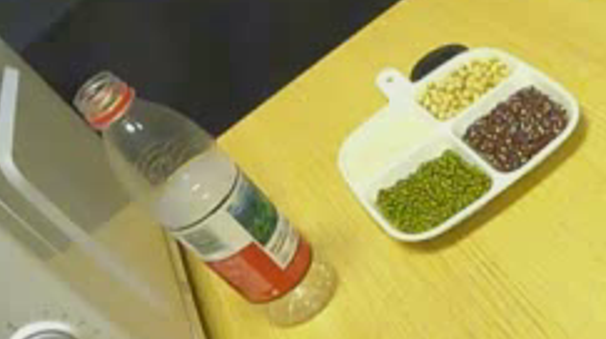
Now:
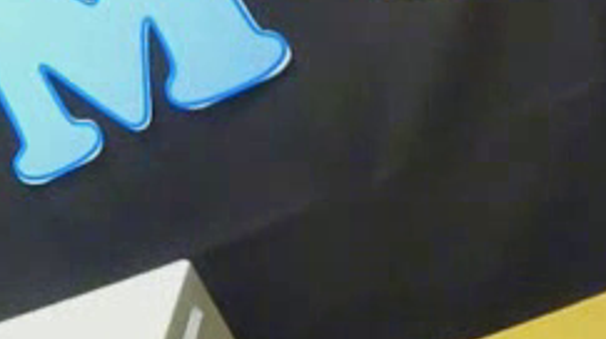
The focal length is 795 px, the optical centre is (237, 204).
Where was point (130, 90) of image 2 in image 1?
out of view
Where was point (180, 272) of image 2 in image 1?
out of view
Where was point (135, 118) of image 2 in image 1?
out of view
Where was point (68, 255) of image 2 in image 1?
out of view
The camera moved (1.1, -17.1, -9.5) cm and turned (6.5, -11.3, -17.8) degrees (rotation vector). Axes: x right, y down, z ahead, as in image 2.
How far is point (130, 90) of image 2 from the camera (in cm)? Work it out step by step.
In image 1: out of view, so can't triangulate
Estimated depth ≈ 82.4 cm
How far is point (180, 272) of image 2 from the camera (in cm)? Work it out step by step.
In image 1: out of view, so can't triangulate
Estimated depth ≈ 67.7 cm
